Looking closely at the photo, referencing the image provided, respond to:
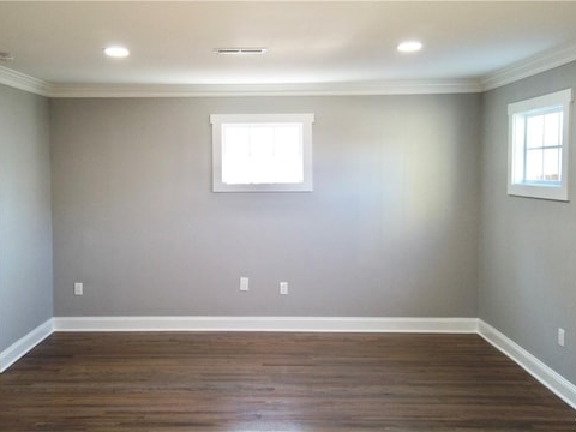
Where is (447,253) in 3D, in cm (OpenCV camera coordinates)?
(151, 36, 527)

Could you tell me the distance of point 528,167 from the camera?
4452 mm

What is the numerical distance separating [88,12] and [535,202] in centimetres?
337

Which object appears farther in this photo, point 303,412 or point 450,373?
point 450,373

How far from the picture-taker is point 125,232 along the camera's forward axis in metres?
5.18

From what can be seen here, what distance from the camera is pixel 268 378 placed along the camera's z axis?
13.3 feet

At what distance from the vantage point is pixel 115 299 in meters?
5.22

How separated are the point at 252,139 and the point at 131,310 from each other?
2051mm

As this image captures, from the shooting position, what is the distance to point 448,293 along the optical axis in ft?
17.4

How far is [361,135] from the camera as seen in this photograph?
520 cm

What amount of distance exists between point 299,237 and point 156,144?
5.38 feet

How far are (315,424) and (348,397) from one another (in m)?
0.47

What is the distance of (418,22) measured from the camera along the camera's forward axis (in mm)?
2979

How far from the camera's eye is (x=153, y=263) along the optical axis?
522cm

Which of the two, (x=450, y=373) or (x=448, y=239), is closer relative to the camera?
(x=450, y=373)

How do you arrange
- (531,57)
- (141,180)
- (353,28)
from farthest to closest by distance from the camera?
(141,180) → (531,57) → (353,28)

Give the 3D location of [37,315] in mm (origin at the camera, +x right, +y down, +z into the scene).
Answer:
(-2301, 911, 4851)

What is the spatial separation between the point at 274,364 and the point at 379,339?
1213mm

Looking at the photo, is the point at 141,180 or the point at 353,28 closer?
the point at 353,28

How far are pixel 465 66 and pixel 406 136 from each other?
976mm

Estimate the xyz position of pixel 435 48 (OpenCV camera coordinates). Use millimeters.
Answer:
(975, -1114, 3667)

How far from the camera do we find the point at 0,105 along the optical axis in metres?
4.08

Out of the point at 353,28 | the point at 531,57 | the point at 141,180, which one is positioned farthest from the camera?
the point at 141,180
